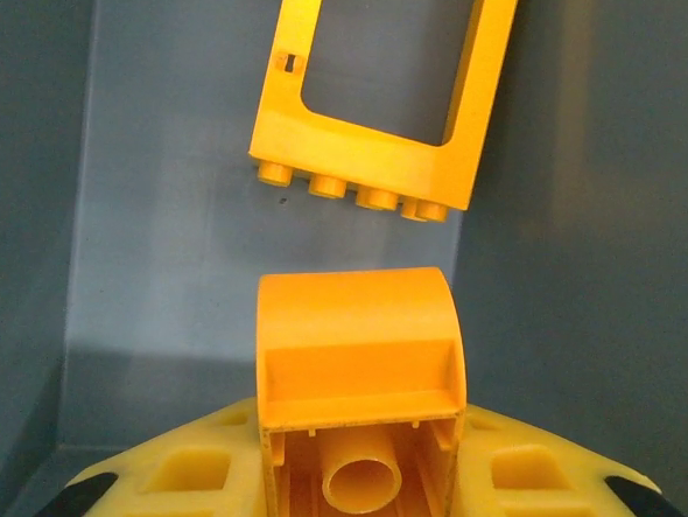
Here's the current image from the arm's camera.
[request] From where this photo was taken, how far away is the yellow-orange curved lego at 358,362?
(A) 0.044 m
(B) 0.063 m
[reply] (B)
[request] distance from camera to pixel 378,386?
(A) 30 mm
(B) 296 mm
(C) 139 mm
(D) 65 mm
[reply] (D)
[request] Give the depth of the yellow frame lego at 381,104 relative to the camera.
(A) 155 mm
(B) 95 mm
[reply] (A)
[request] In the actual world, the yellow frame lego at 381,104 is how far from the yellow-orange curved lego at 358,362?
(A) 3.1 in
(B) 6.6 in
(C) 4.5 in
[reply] (C)
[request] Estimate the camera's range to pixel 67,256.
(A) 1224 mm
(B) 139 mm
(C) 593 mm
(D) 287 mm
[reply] (B)
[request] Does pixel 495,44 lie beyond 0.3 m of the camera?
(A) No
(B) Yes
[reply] (A)
